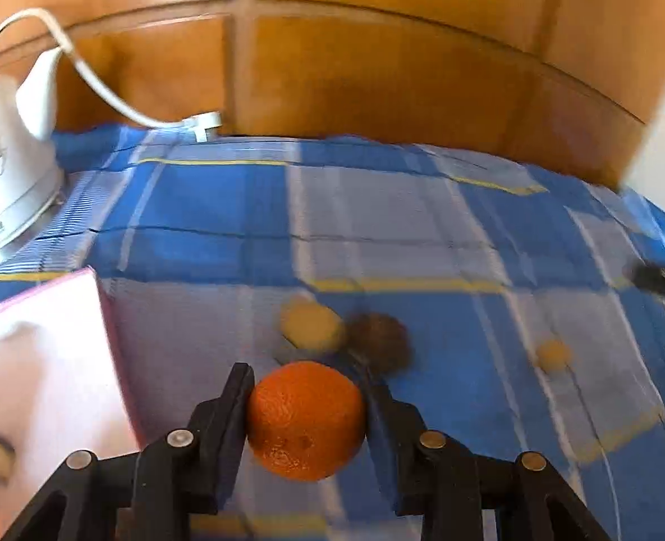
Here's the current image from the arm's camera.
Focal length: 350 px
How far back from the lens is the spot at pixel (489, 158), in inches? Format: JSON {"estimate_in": 17.0}
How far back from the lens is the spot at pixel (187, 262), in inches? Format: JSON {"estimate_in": 9.0}
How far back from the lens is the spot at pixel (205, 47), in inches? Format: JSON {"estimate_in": 11.8}
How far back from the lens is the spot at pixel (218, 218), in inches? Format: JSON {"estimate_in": 10.4}
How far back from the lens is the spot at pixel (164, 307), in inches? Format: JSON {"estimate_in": 7.9}
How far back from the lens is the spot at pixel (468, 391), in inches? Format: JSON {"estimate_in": 8.0}
